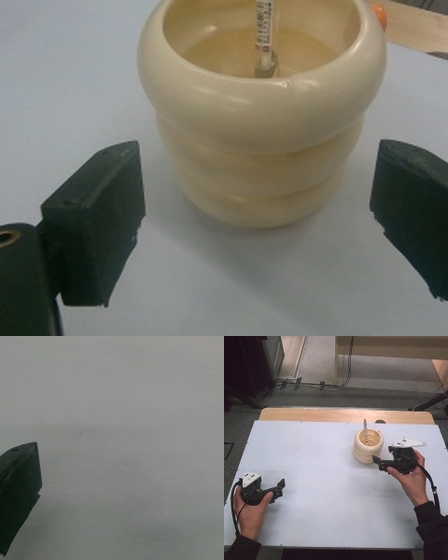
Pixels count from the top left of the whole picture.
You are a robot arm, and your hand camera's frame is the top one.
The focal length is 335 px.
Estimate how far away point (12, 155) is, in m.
0.22
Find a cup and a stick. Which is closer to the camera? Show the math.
Cup: at (263, 125), depth ≈ 11.2 cm
Stick: at (264, 27), depth ≈ 15.5 cm
Comparison: 11.2 < 15.5
Answer: cup
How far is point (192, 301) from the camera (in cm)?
16.8
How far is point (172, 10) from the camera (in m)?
0.15
